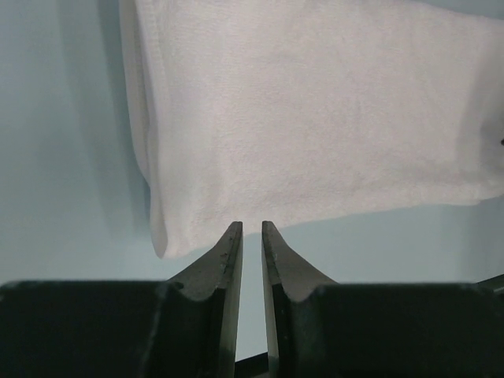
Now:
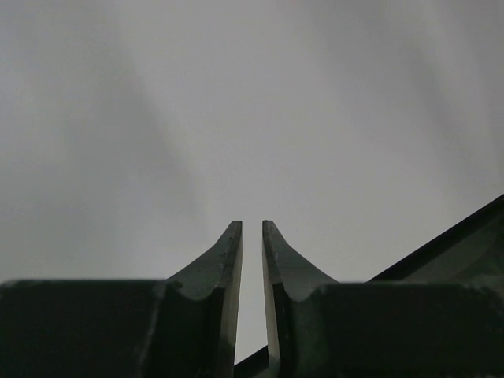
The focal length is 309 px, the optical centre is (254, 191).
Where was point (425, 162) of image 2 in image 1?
[440, 228]
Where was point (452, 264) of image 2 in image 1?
hidden
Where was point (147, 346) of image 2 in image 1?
on the gripper
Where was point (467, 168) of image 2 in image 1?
[469, 246]
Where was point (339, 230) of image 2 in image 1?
[341, 267]
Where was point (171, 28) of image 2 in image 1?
out of view
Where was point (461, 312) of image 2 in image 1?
on the gripper
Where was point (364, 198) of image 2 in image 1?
[376, 243]
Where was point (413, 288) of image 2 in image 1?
on the gripper
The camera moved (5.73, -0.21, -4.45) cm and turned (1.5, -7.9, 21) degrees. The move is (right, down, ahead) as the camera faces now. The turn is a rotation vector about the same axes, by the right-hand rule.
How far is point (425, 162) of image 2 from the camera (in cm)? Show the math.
Same point in image 1: (440, 228)
Lens distortion: small
Without the rotation = (440, 228) rotated by (-1.5, 7.9, -21) degrees = (506, 156)
Shift in x = 506 - 425 = 81 px
Pixels from centre = 506 - 254 = 252 px
Depth = (focal length · move right - pixels from centre · move ahead) / shift = (309 · 5.73 - 252 · (-4.45)) / 81 = (1770.57 - (-1121.4)) / 81 = 2891.97 / 81 = 35.7 cm
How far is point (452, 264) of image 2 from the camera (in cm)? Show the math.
Same point in image 1: hidden, so can't triangulate
Depth by eye ≈ 38.1 cm
